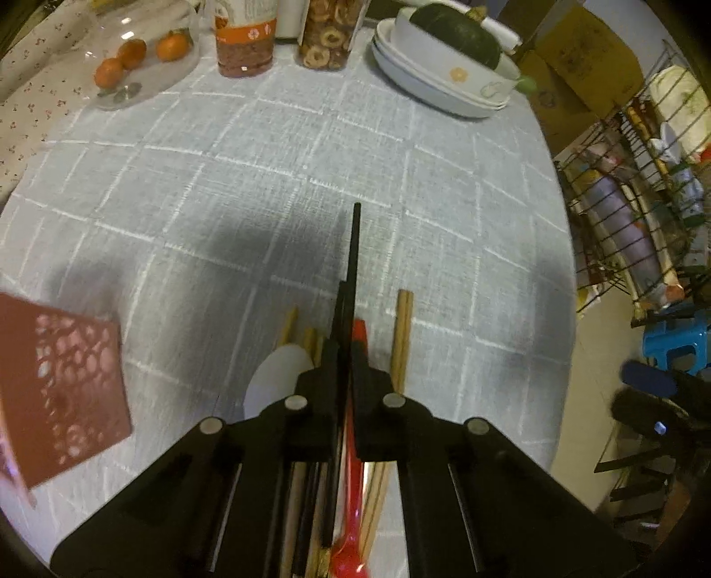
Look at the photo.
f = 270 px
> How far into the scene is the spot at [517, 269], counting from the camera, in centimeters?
19.8 centimeters.
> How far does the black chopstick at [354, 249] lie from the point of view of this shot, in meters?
0.151 meters.
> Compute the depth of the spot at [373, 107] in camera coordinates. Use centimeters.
21.3 centimeters.
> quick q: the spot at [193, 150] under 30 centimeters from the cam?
Yes.
